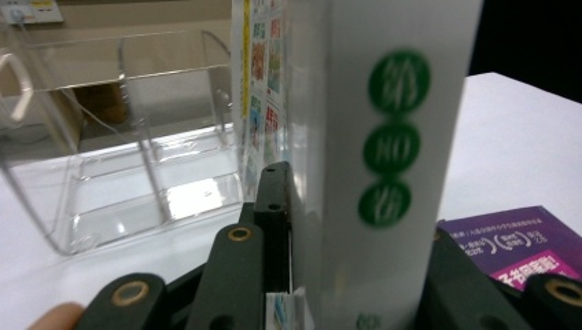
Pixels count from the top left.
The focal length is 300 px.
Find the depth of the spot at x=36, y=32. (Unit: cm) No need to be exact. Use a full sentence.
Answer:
From where the picture was taken, the spot at x=36, y=32 is about 114 centimetres away.
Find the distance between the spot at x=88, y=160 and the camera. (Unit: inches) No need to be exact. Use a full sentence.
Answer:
From where the picture was taken, the spot at x=88, y=160 is about 13 inches away.
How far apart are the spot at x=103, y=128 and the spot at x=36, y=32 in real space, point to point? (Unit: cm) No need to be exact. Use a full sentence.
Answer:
Measured point to point, the spot at x=103, y=128 and the spot at x=36, y=32 are 60 centimetres apart.
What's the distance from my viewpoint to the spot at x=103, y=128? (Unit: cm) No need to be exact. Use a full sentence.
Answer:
The spot at x=103, y=128 lies at roughly 165 centimetres from the camera.
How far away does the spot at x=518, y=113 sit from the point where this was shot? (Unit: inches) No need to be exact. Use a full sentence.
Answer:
Looking through the camera, the spot at x=518, y=113 is about 18 inches away.
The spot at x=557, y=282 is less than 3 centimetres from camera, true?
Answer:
no
